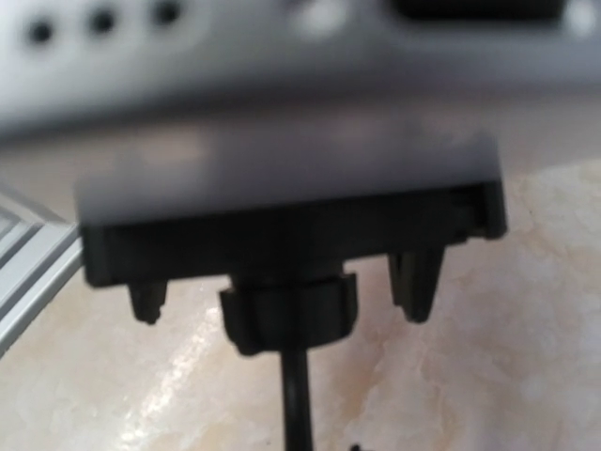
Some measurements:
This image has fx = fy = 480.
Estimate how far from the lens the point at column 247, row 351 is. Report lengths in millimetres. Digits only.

99

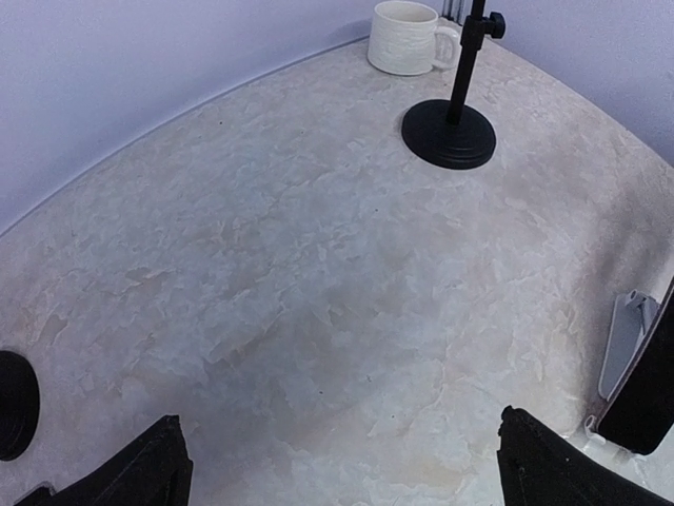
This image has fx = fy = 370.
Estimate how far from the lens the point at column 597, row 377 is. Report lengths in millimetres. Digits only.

255

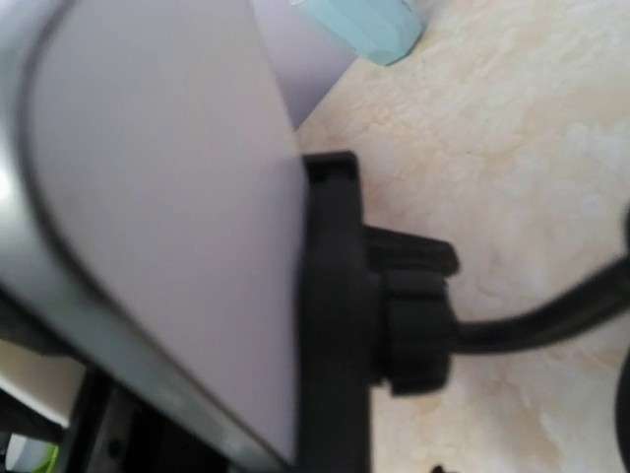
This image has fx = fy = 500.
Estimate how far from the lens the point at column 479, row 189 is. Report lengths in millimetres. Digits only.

315

